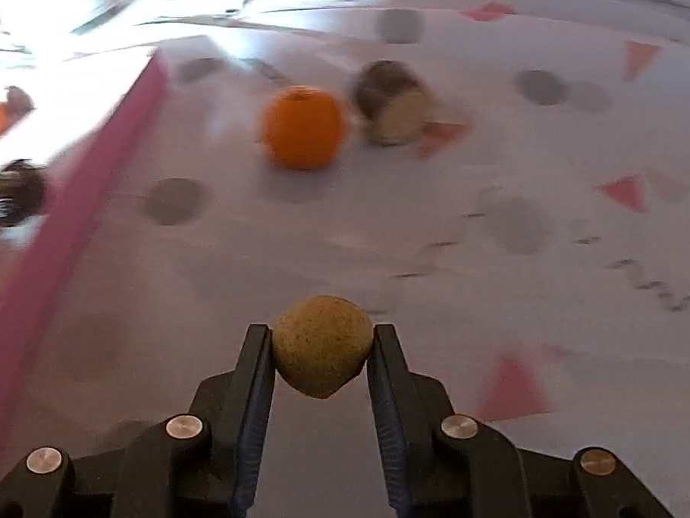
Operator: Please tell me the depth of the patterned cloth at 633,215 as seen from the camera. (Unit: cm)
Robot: approximately 18.4 centimetres
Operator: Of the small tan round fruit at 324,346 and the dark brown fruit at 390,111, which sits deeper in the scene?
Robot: the dark brown fruit
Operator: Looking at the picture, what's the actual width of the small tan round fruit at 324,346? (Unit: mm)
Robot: approximately 26 millimetres
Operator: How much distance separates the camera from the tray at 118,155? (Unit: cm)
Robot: approximately 23.3 centimetres
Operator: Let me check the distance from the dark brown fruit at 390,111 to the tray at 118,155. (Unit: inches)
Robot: approximately 5.6 inches
